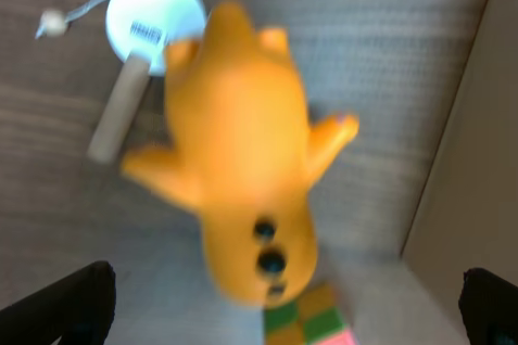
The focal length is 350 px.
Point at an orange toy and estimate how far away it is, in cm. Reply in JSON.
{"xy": [244, 163], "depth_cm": 15.2}
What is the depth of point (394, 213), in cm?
23.3
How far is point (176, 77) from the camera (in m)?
0.156
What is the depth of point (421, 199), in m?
0.232
